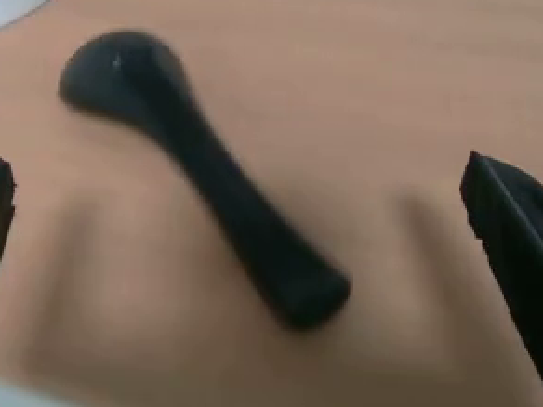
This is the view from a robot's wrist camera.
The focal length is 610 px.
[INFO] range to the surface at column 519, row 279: 11.0 centimetres.
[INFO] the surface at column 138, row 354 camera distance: 18.6 centimetres.
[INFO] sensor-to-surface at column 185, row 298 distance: 19.8 centimetres.
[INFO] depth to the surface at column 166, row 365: 18.4 centimetres.
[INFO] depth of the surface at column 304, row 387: 18.2 centimetres.
